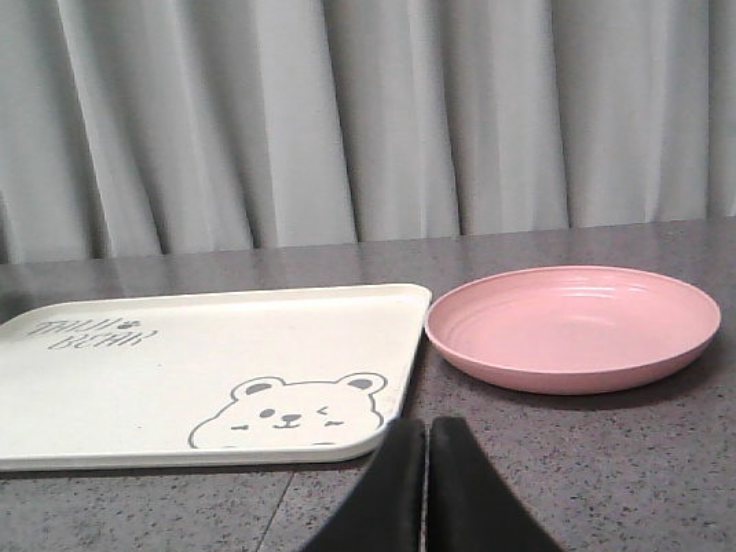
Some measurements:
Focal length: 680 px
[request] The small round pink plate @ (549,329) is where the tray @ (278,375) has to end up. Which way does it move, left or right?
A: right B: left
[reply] A: right
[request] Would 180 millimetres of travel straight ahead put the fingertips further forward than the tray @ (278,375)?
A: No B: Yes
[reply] A: No
